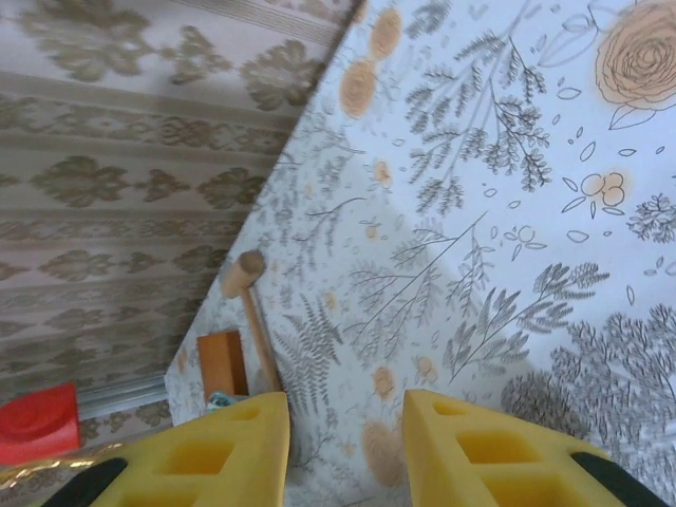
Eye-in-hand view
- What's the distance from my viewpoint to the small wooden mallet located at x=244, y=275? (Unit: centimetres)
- 42.3 cm.
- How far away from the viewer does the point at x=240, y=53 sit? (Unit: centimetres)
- Approximately 30.3 cm.
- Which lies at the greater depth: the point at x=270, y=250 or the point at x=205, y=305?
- The point at x=205, y=305 sits farther back.
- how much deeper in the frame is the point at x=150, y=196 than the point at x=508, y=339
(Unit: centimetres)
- The point at x=150, y=196 is 18.8 cm farther back.
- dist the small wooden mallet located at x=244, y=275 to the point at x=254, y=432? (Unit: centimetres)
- About 36.1 cm, straight-line.
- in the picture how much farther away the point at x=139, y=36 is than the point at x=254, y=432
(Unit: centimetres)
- Something like 19.6 cm.
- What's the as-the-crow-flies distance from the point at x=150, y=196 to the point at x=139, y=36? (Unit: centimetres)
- About 16.9 cm apart.
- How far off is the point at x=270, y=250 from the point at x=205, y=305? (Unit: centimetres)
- It's about 23.2 cm.
